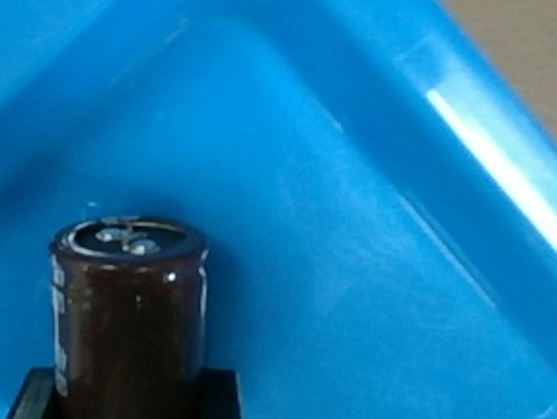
Camera-to-dark brown cylindrical capacitor seen at <131, 382> range, in cm? 13.5
whether point <222, 410> is farther from the viewer than point <470, 330>
Return a boolean. false
What distance is there between point <470, 330> and the dark brown cylindrical capacitor seen at <131, 382>, in cm? 7.6
how far away is point <61, 30> from the camera in this shot
Answer in cm. 11.7
What's the range from the camera to point <137, 357>, in cm? 13.4
between point <476, 338> and point <182, 404> which is further from camera point <476, 338>
I want to know how far point <415, 318> is from the camera. Answer in cm. 16.9
dist point <222, 410> to point <415, 318>, in cm? 4.9
